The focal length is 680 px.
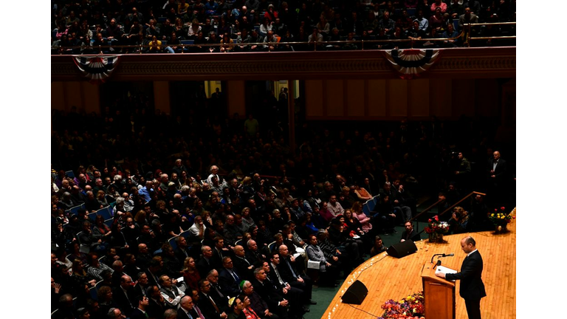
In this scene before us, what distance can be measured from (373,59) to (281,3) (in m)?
3.70

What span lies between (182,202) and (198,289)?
4117 millimetres

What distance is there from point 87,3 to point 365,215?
1278cm

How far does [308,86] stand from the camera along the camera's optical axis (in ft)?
72.3

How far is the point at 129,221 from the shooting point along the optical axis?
475 inches

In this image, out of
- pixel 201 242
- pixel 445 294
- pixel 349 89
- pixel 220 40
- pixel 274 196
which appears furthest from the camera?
pixel 349 89

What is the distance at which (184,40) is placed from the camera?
1859cm

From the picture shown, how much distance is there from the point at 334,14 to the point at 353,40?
1.63 m

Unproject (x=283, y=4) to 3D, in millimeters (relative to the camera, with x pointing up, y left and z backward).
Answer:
(4091, 10, -18109)

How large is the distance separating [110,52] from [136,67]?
155 cm

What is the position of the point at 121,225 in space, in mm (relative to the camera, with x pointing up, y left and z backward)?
(-1234, 3027, -12789)

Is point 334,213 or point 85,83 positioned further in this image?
point 85,83

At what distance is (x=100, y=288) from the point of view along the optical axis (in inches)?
364

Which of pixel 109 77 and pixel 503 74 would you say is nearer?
pixel 503 74

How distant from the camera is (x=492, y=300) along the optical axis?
10320 millimetres

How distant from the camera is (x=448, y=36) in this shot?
52.1ft

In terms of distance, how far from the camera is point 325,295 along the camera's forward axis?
11.6 metres

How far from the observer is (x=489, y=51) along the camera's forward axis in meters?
15.2

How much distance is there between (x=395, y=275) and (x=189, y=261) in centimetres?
355

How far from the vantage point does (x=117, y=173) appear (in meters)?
15.7

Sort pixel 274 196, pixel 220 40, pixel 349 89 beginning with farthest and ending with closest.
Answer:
pixel 349 89, pixel 220 40, pixel 274 196

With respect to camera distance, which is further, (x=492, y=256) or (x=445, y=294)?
(x=492, y=256)

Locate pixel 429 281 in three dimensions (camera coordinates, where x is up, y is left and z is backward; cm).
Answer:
(-159, -190, -891)
